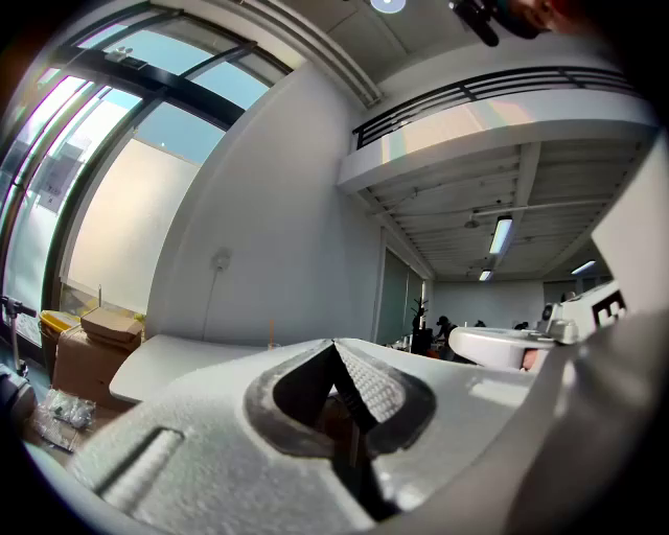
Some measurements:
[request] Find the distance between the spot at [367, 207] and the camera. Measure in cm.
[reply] 198.4
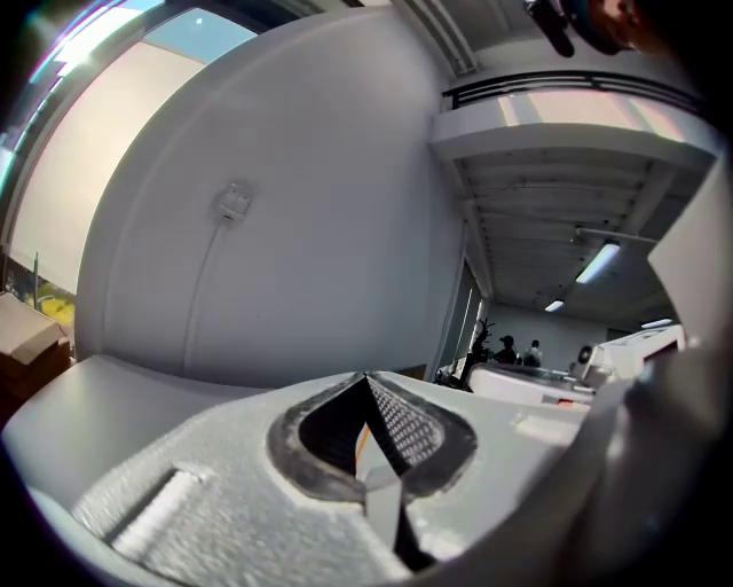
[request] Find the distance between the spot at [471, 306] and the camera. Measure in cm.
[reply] 348.7
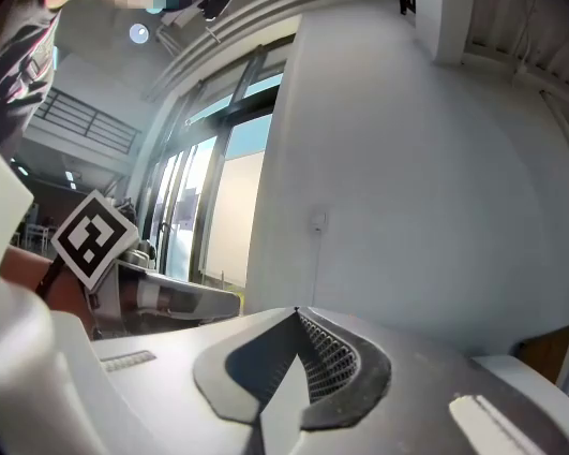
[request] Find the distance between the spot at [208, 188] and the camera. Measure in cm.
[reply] 163.6
